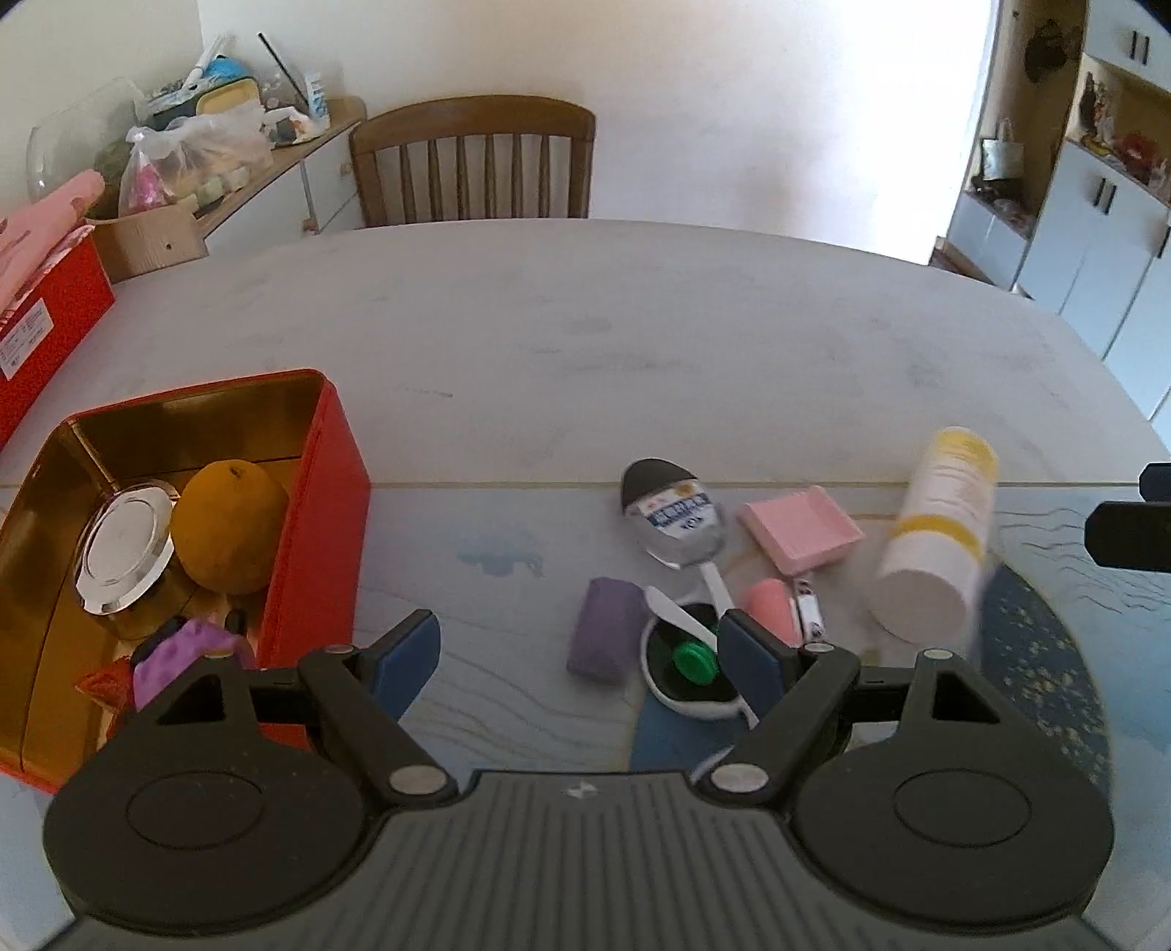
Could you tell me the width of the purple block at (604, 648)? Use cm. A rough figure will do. 2
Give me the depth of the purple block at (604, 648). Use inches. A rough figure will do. 7
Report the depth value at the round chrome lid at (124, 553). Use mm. 179
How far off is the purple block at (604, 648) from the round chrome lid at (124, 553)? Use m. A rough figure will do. 0.21
